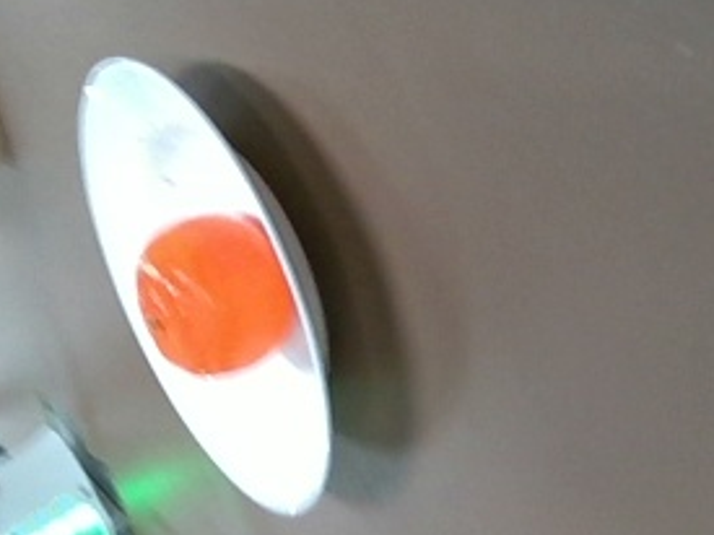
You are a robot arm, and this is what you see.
pixel of the orange: (216, 294)
plate visible: true
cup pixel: not in this picture
